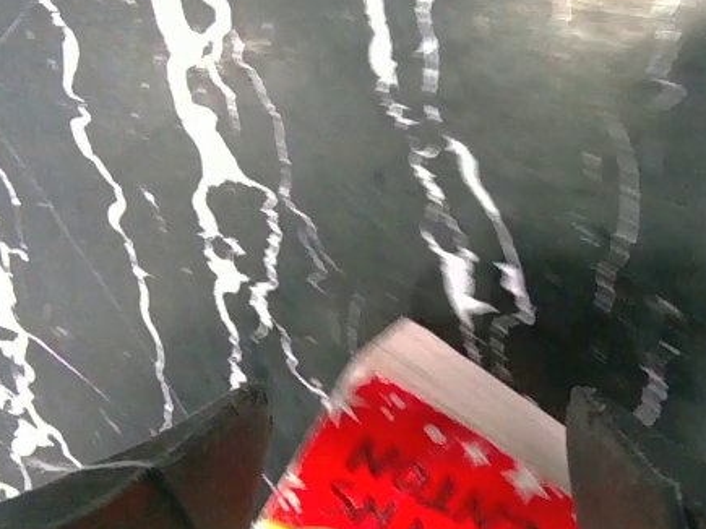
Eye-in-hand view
Let me know the depth of the spot at pixel (276,266). Use cm. Format: JSON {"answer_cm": 18.6}
Please verify whether the lens is less than 10 cm from the spot at pixel (133,28). Format: JSON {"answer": false}
Estimate depth: the spot at pixel (292,33). Use cm. Format: JSON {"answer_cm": 16.7}
I wonder if the spot at pixel (437,31) is further away from the camera than the spot at pixel (0,281). Format: JSON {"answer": false}
The spot at pixel (140,21) is how far from the camera (cm)? Format: JSON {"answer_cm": 18.4}
Is the spot at pixel (607,159) less than 10 cm from the camera? Format: JSON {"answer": false}
Any idea how far the spot at pixel (607,159) is from the spot at pixel (292,33) (cm)? Format: JSON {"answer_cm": 7.6}
